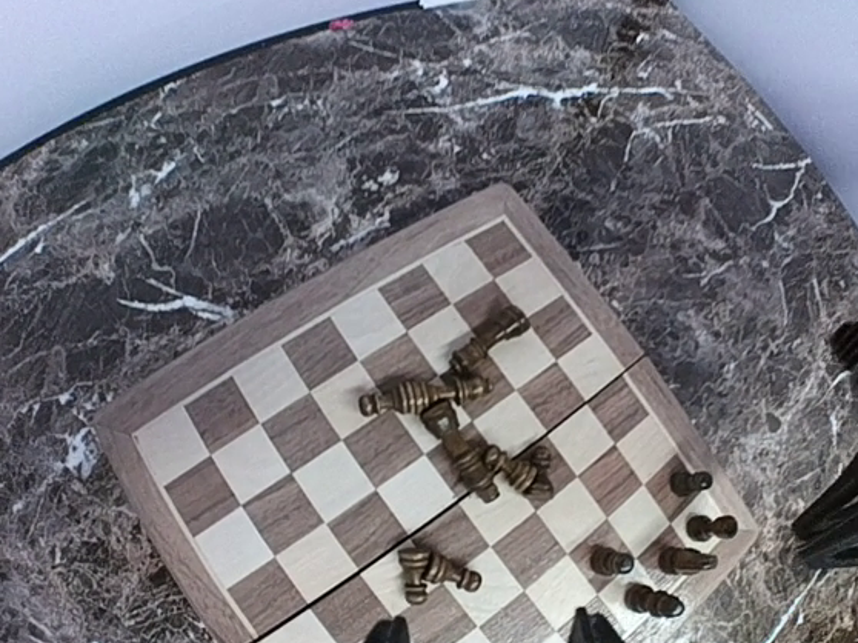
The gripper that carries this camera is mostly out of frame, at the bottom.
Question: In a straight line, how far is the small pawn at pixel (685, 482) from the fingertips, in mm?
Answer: approximately 223 millimeters

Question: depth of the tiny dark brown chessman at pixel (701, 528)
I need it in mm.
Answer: approximately 277 millimeters

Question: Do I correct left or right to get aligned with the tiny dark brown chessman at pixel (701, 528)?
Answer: right

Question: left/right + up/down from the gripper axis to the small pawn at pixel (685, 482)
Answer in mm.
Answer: right by 115 millimeters, down by 92 millimeters

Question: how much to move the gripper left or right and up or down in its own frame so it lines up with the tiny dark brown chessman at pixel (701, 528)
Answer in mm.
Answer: right by 126 millimeters, down by 114 millimeters

